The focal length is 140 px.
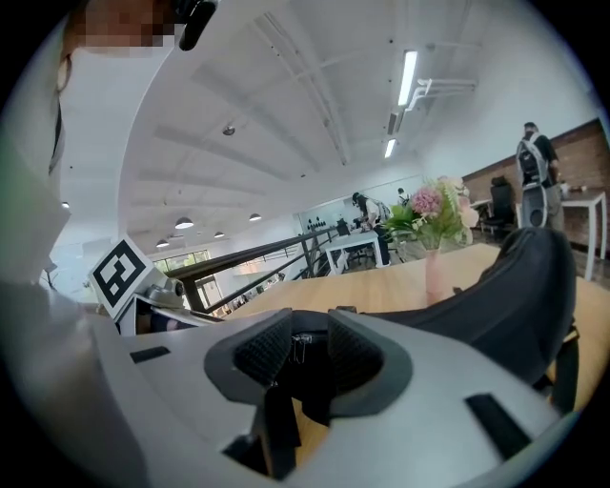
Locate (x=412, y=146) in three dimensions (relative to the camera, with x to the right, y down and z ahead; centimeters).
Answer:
(366.7, -329.8, 377.7)

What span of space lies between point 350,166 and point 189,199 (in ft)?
20.812

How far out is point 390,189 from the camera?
488.4 cm

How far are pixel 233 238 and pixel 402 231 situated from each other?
23.592ft

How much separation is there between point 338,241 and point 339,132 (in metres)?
2.937

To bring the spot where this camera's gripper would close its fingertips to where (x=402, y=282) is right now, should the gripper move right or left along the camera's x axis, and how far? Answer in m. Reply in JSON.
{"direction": "right", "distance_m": 0.352}

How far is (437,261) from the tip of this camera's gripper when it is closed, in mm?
413

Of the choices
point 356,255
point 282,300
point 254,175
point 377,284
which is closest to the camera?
point 377,284

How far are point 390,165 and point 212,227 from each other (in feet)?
27.299

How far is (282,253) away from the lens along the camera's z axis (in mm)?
6473

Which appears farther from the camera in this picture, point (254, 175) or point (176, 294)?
point (254, 175)

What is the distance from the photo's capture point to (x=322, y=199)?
587.1cm

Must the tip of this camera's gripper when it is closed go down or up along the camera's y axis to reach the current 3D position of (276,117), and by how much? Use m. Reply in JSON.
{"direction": "up", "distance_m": 2.792}

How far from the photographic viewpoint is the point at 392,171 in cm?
470.5

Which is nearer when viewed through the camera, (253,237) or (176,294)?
(176,294)

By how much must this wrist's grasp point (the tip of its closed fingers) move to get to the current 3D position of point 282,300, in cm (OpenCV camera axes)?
(-9.9, 21.2, 50.2)

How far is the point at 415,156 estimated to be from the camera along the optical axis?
413.8 cm

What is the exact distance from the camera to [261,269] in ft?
20.878

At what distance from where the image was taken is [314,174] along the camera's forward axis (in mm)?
5820

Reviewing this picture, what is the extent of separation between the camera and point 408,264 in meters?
0.575

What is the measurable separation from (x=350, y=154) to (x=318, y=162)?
3.984 ft

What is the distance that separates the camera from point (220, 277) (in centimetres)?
627.9

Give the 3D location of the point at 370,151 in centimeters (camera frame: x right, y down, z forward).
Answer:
(235.0, -332.6, 454.1)

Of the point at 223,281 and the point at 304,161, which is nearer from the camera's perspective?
the point at 304,161

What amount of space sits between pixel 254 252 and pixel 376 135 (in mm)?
4968

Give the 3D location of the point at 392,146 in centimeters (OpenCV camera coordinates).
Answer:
(246.0, -272.9, 332.7)

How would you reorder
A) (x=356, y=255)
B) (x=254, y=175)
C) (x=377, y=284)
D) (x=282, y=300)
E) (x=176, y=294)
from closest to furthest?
1. (x=176, y=294)
2. (x=377, y=284)
3. (x=282, y=300)
4. (x=356, y=255)
5. (x=254, y=175)
